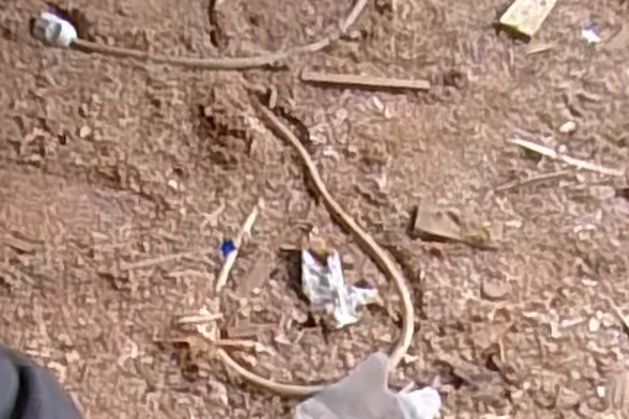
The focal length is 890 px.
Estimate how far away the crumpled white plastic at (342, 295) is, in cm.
84.5
